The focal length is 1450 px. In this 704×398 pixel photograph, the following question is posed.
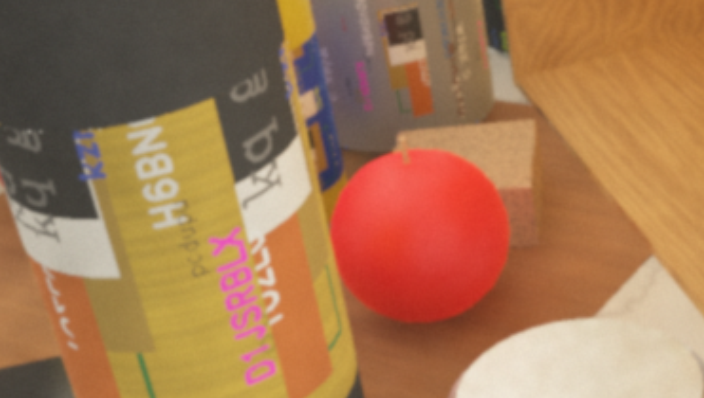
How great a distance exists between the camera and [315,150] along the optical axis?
626mm

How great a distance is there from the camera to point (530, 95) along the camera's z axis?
70.8cm

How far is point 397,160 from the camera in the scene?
542 millimetres

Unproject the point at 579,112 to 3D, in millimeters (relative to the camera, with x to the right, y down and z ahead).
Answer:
(108, -41, 682)

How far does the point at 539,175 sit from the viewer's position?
24.44 inches

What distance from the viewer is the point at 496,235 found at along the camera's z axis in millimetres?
533

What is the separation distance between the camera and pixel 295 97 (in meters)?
0.421

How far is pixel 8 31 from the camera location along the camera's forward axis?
1.226 ft

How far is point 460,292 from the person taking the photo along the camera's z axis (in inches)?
20.88

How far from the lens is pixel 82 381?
17.21 inches
